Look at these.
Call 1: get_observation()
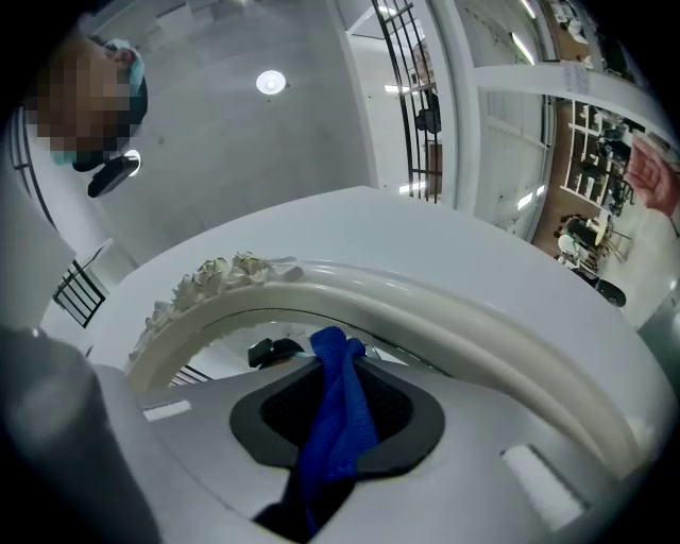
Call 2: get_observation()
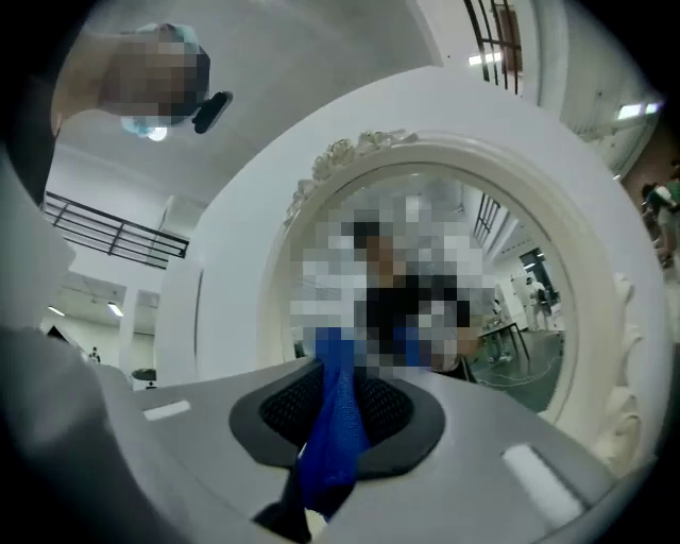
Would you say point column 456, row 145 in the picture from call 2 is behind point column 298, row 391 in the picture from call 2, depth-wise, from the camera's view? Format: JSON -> {"value": true}
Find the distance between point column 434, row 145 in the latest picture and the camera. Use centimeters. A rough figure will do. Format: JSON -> {"value_cm": 18}
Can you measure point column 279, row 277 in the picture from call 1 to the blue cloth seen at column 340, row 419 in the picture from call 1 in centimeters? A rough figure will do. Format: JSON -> {"value_cm": 13}
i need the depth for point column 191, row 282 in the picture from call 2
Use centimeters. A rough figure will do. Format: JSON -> {"value_cm": 90}
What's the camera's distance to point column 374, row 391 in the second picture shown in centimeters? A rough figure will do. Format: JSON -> {"value_cm": 7}
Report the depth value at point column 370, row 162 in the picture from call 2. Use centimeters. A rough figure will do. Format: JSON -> {"value_cm": 26}
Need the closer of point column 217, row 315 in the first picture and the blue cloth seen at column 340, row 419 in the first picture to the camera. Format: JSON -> {"value": "blue cloth seen at column 340, row 419 in the first picture"}
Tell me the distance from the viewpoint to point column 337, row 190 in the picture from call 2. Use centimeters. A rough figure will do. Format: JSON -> {"value_cm": 32}
